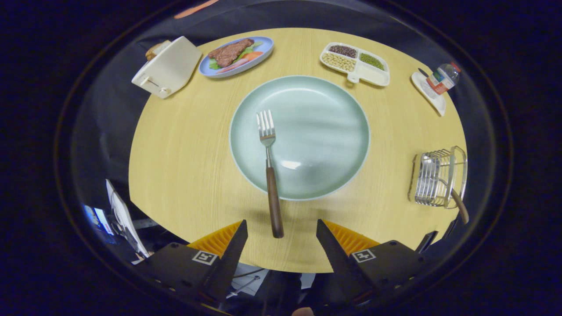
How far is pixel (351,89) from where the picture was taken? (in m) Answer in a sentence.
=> Looking through the camera, pixel (351,89) is about 0.214 m away.
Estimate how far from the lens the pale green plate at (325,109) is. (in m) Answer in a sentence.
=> The depth of the pale green plate at (325,109) is 0.206 m.
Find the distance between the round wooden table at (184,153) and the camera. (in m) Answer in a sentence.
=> From the lens, the round wooden table at (184,153) is about 0.232 m away.
